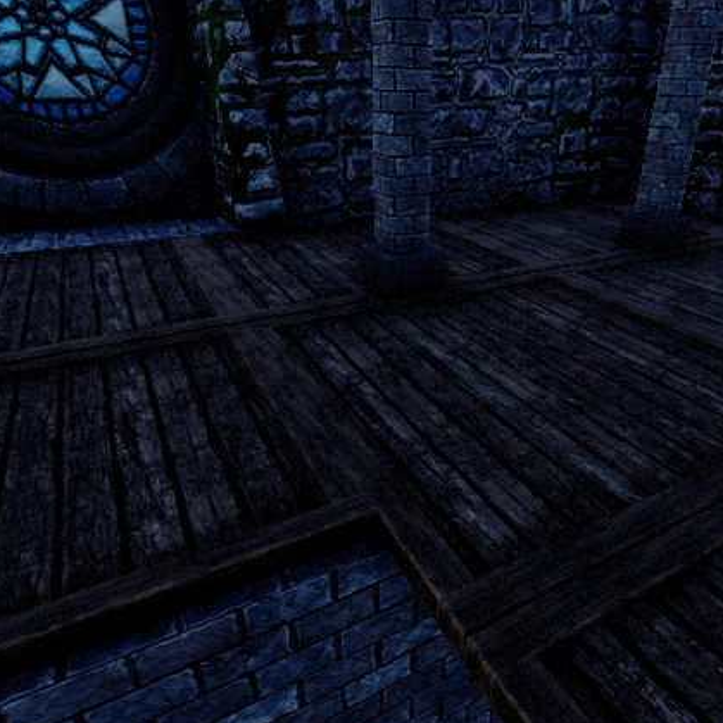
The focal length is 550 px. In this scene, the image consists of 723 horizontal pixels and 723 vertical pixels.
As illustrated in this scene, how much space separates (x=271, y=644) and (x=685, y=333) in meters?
3.46

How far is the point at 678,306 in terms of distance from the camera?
14.5 ft

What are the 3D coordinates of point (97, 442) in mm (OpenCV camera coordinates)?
(-1304, 409, 3003)

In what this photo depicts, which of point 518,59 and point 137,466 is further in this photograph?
point 518,59

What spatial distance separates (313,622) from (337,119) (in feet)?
19.4

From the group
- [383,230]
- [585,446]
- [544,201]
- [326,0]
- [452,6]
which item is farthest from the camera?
[544,201]

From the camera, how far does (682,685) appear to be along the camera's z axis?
5.28ft

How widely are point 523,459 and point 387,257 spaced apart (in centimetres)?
238

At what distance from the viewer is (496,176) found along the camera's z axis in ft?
25.9

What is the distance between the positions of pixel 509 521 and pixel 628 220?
5.00 meters

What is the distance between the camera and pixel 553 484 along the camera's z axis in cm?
249

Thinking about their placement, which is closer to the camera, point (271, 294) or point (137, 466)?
point (137, 466)

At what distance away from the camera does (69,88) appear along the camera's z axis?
6626mm

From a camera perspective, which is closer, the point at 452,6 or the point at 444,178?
the point at 452,6

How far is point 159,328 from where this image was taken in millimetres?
4183

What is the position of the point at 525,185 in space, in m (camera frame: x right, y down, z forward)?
(2.54, -2.70, 8.16)

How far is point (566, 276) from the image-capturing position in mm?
5088

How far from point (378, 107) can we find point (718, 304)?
3.33 m

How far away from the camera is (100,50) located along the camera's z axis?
6.58 m

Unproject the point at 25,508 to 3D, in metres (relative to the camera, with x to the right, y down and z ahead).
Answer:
(-1.41, 0.62, 2.58)

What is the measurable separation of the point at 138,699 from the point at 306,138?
5962mm

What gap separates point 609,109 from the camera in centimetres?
822

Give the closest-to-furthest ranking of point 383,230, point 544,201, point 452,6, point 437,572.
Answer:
point 437,572, point 383,230, point 452,6, point 544,201
